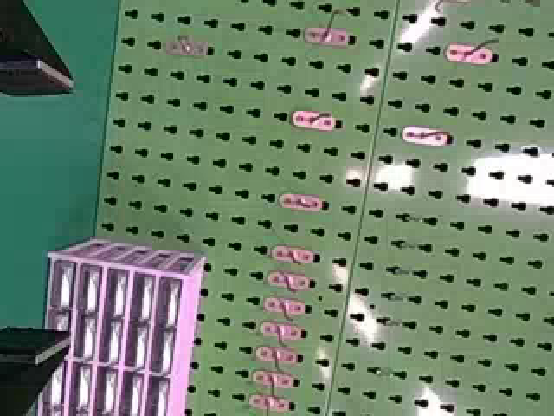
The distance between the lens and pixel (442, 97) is 68.8 cm.
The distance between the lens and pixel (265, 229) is 69.8 cm.
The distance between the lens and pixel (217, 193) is 69.4 cm.
